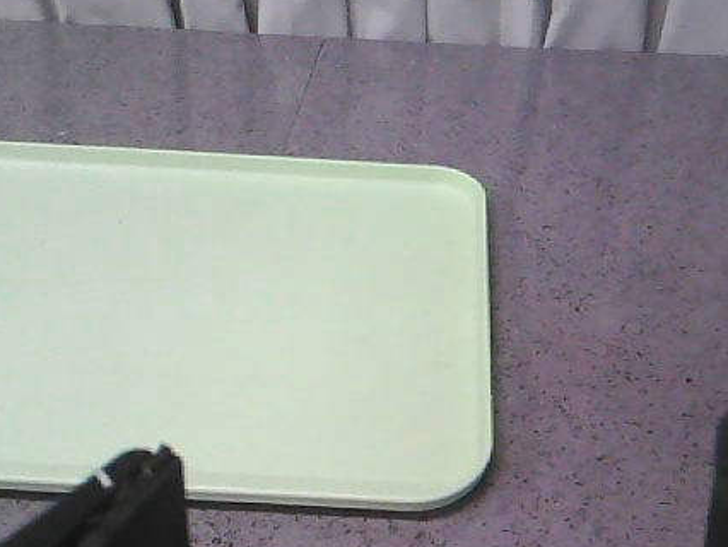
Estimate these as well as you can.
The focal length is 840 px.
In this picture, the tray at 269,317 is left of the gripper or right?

I'd say left.

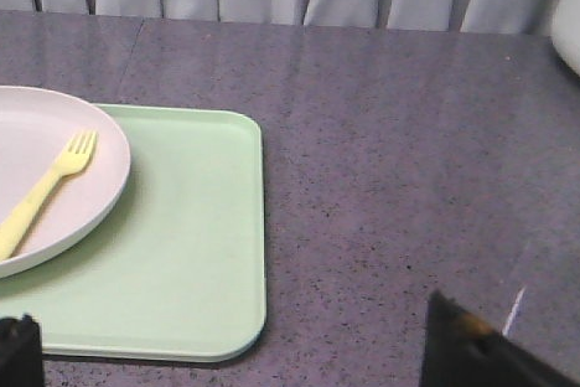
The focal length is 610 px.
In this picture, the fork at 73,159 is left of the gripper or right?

I'd say left.

